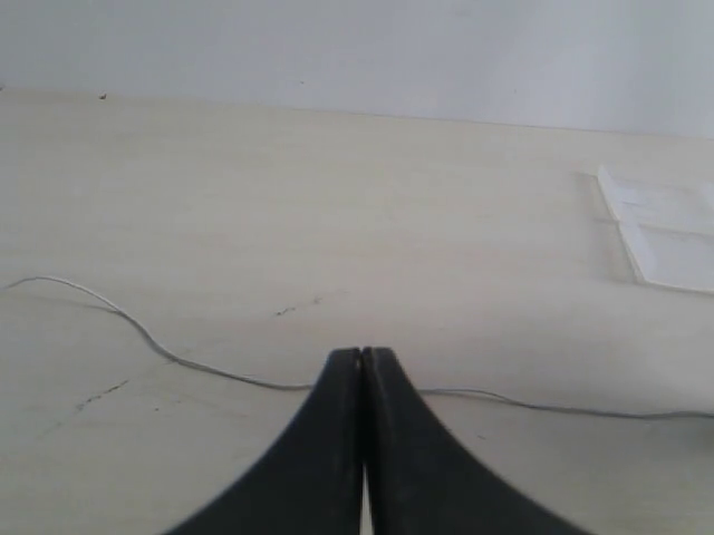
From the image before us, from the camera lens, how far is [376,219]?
0.482 m

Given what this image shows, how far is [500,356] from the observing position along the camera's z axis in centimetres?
36.1

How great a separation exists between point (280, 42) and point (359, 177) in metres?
0.193

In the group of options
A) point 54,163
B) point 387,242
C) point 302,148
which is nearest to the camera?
point 387,242

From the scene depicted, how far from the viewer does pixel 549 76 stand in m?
0.646

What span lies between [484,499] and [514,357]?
314 millimetres

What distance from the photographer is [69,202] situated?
0.461m

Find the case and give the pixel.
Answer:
(669,234)

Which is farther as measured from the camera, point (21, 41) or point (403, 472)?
point (21, 41)

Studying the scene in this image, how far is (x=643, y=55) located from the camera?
2.086 feet

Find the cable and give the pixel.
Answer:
(169,353)

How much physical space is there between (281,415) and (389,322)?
0.337ft

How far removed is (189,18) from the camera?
1.945 ft

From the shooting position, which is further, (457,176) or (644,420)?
(457,176)

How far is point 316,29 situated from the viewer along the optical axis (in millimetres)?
604

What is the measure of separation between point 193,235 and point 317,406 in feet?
1.217

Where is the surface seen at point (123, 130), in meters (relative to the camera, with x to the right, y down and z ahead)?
(-0.241, -0.116, 0.575)

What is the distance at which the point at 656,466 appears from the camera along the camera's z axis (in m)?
0.304

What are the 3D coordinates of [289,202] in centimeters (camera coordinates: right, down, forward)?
(-5.9, -3.6, 49.1)
